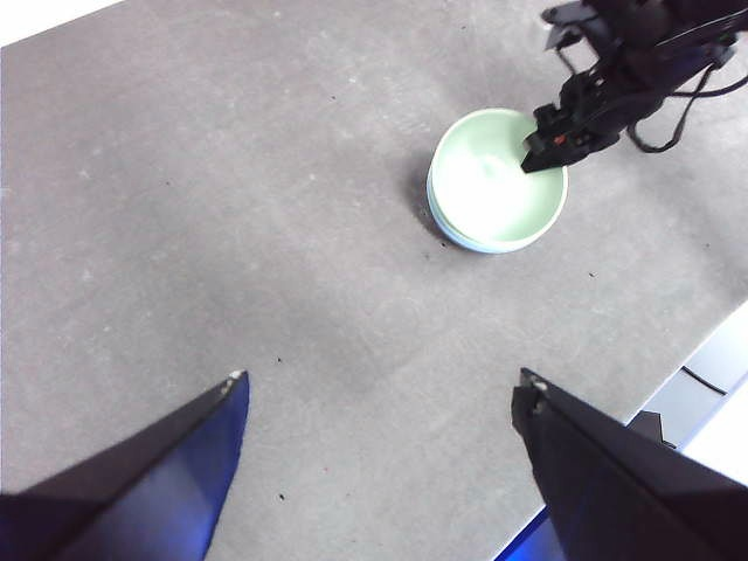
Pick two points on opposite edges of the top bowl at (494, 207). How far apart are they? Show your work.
Actual size ≈ 14.7 cm
Opposite edges: (454, 125), (533, 241)
Size in pixels = sqrt((533 - 454)^2 + (241 - 125)^2) = 140 px
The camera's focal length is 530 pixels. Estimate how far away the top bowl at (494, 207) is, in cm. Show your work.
Distance from the camera = focal length * actual size / size in pixels = 530 * 14.7 / 140 = 55.6 cm
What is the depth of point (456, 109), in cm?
68.6
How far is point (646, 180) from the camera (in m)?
0.664
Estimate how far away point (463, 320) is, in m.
0.552
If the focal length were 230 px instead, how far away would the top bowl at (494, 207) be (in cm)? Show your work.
Distance from the camera = focal length * actual size / size in pixels = 230 * 14.7 / 140 = 24.1 cm
